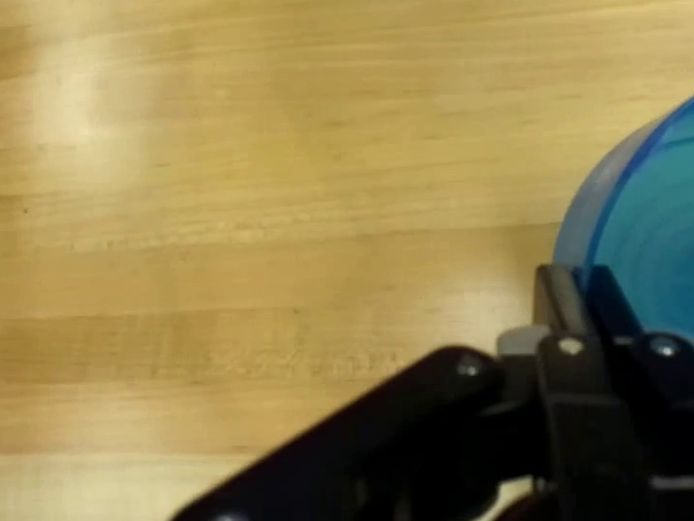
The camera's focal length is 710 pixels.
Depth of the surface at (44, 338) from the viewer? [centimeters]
30.4 centimeters
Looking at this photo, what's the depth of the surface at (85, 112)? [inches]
12.5 inches
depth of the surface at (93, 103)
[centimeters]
31.8 centimeters
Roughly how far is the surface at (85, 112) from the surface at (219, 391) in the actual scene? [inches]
5.3 inches
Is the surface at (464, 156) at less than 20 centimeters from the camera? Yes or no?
No
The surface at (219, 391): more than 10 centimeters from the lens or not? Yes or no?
Yes
